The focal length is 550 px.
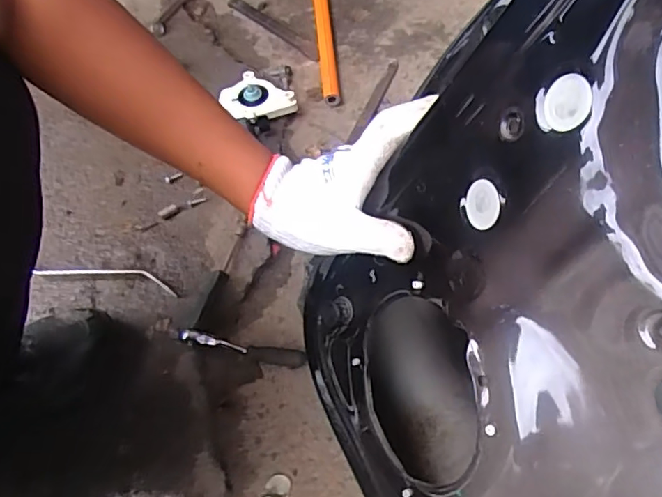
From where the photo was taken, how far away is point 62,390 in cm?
64.0

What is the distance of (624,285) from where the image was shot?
0.28 metres

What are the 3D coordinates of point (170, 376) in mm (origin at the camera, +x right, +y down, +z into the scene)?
(-186, 149, 679)

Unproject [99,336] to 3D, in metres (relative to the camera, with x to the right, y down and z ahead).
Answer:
(-0.263, 0.100, 0.675)

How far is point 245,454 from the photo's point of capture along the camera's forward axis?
0.63 meters

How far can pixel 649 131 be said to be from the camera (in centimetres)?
26.4

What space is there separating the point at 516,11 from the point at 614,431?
25.5cm

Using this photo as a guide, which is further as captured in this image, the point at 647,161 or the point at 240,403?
the point at 240,403

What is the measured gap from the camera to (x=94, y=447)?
641 millimetres

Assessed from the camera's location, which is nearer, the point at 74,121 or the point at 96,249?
the point at 96,249

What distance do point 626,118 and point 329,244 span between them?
23.3 cm

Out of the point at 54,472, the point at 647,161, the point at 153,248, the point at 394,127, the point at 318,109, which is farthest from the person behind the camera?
the point at 318,109

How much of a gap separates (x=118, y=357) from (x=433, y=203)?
458mm

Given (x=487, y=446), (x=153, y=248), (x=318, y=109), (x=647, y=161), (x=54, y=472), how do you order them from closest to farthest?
(x=647, y=161) → (x=487, y=446) → (x=54, y=472) → (x=153, y=248) → (x=318, y=109)

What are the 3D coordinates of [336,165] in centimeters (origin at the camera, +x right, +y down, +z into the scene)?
(0.6, -6.4, 41.8)

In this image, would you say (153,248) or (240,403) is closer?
(240,403)

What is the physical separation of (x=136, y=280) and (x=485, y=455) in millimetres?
531

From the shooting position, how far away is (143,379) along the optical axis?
2.209 ft

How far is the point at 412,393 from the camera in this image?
551 millimetres

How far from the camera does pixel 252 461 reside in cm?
62.7

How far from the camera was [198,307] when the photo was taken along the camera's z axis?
0.71 metres

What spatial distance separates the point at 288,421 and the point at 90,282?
0.32 meters

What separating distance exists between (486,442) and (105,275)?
1.847ft
